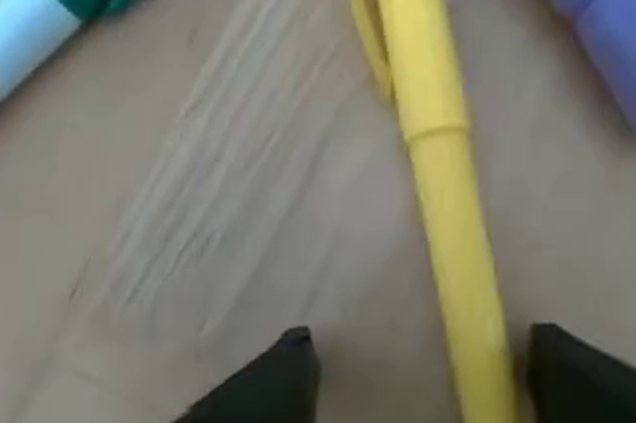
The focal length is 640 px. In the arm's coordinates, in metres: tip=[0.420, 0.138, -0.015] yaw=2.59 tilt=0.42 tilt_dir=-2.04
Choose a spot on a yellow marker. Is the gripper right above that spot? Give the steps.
Yellow marker: pixel (449, 196)
Where the gripper would land: (415, 351)
Gap right in the image ≈ 0.005 m
Gap up in the image ≈ 0.025 m
Image right, in the arm's axes = (cos(yaw), sin(yaw)) = (cos(2.59), sin(2.59)) = (-0.852, 0.524)
Image up, in the arm's axes = (-sin(yaw), cos(yaw)) = (-0.524, -0.852)
Move = gap right * image right + gap up * image up = 0.005 * (-0.852, 0.524) + 0.025 * (-0.524, -0.852) = (-0.017, -0.019) m
Goal = tip + move = (0.420, 0.138) + (-0.017, -0.019) = (0.403, 0.119) m
Distance to move = sqrt((-0.017)^2 + (-0.019)^2) = 0.025 m
Lined up (within 0.02 m)? 0.025 >= 0.02, so no
